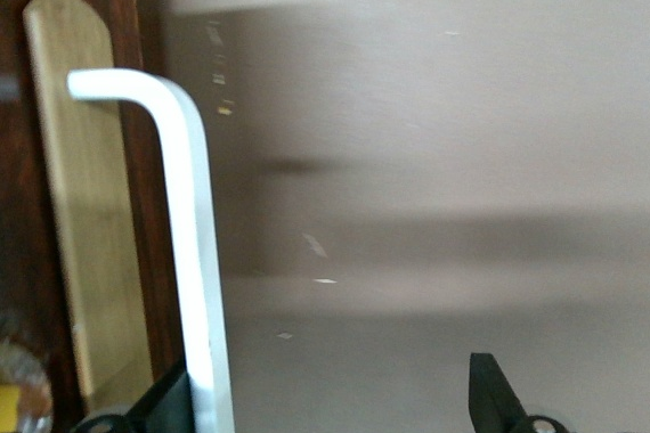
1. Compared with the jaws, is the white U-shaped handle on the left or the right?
Left
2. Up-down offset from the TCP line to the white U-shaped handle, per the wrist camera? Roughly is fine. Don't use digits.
Nine centimetres up
